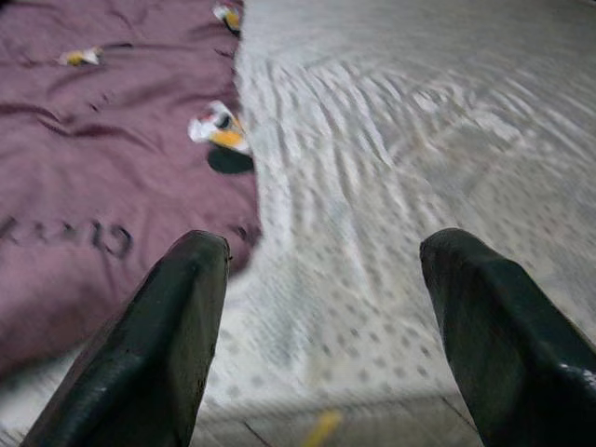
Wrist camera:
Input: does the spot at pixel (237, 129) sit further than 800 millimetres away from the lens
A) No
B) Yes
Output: A)
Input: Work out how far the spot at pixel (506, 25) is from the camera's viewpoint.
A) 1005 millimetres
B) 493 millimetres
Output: A)
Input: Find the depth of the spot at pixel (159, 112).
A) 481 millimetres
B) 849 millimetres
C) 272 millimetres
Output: A)
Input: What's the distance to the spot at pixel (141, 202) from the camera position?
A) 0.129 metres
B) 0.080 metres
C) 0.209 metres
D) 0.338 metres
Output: D)
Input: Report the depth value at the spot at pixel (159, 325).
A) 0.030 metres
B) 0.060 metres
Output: B)
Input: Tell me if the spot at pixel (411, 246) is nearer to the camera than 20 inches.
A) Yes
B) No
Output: A)
